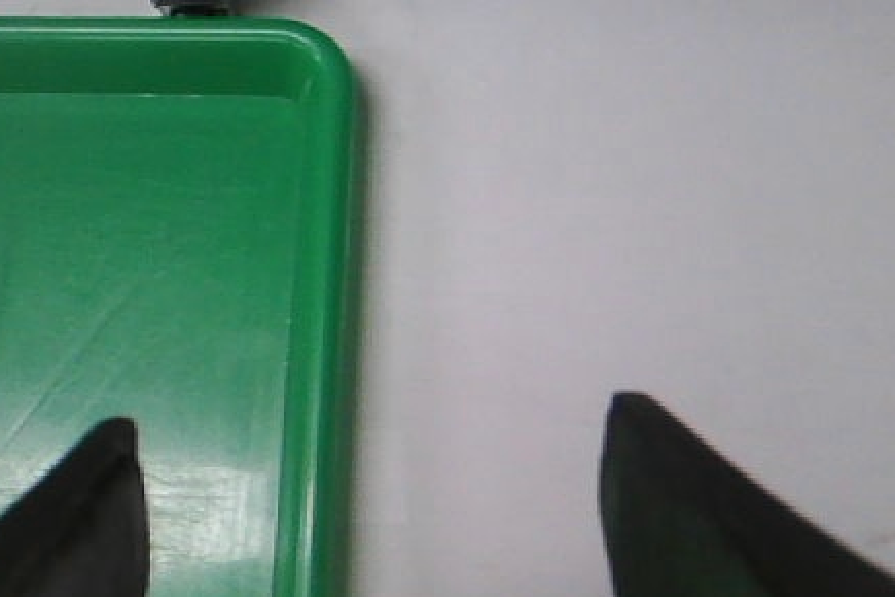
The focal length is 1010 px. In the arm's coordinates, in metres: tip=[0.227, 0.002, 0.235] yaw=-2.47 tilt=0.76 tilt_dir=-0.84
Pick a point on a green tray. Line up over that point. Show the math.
Green tray: pixel (328, 353)
Where the gripper would land: (433, 582)
Offset right in the picture ≈ -0.031 m
Offset up in the picture ≈ 0.069 m
Picture right, in the arm's axes = (cos(yaw), sin(yaw)) = (cos(-2.47), sin(-2.47)) = (-0.783, -0.622)
Picture up, in the arm's axes = (-sin(yaw), cos(yaw)) = (0.622, -0.783)
Move = offset right * picture right + offset up * picture up = -0.031 * (-0.783, -0.622) + 0.069 * (0.622, -0.783) = (0.067, -0.035) m
New position = tip + move = (0.227, 0.002) + (0.067, -0.035) = (0.294, -0.033) m
Length of the move = sqrt(0.067^2 + (-0.035)^2) = 0.076 m
Already lined up (within 0.02 m)? 0.076 >= 0.02, so no
